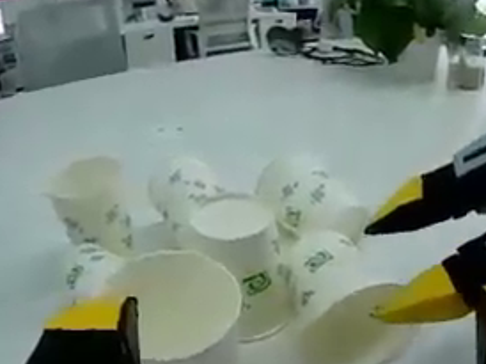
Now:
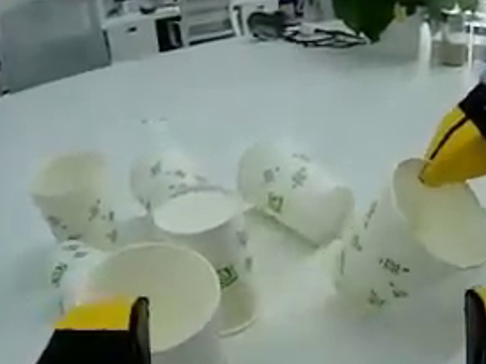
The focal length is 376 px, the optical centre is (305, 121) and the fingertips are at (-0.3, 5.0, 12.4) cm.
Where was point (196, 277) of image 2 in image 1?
[215, 287]
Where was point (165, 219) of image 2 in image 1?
[185, 227]
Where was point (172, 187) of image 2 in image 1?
[192, 196]
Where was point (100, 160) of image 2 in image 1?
[117, 165]
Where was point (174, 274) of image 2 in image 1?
[192, 283]
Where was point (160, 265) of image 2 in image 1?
[177, 273]
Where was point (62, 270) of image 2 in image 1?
[78, 273]
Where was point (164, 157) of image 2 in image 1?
[182, 165]
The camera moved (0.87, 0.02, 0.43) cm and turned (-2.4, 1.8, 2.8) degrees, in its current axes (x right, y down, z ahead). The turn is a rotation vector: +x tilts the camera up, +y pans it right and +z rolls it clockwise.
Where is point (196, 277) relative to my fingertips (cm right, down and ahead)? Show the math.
In image 1: (215, 287)
Lens distortion: too large to triangulate
Depth by eye ≈ 16.6 cm
Right of the camera ≈ -5.3 cm
Down from the camera ≈ 7.6 cm
From the fingertips = (right, down, depth) - fingertips = (-5.3, 7.6, 16.6) - (-0.3, 5.0, 12.4) = (-5.0, 2.6, 4.2) cm
Between the fingers? no
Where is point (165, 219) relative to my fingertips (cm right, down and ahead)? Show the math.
In image 1: (185, 227)
Lens distortion: too large to triangulate
Depth by eye ≈ 20.2 cm
Right of the camera ≈ -8.1 cm
Down from the camera ≈ 5.7 cm
From the fingertips = (right, down, depth) - fingertips = (-8.1, 5.7, 20.2) - (-0.3, 5.0, 12.4) = (-7.8, 0.7, 7.8) cm
Between the fingers? no
